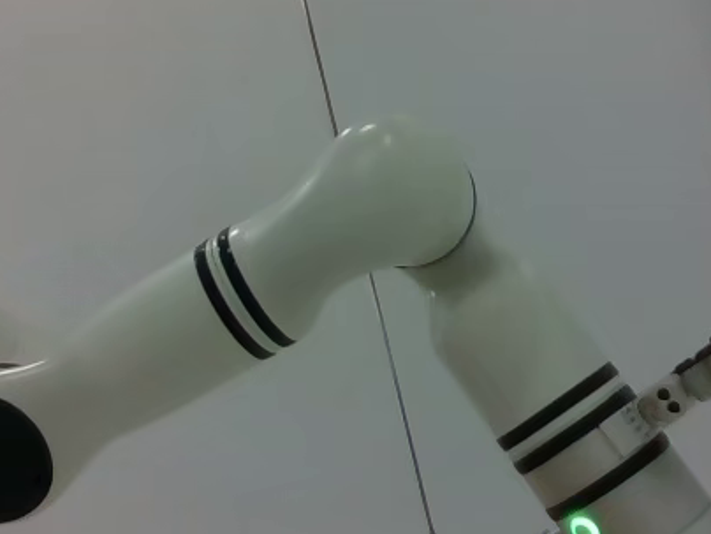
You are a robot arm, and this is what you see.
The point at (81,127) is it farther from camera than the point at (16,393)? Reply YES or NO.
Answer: YES
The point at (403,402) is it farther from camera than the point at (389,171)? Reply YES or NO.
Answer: YES
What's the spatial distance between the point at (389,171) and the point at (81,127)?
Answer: 0.476 m
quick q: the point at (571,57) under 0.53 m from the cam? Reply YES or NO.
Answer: NO
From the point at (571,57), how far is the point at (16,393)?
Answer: 0.584 m
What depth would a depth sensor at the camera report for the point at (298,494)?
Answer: 0.814 m
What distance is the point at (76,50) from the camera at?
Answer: 0.852 m
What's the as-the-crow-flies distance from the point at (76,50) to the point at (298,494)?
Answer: 0.386 m
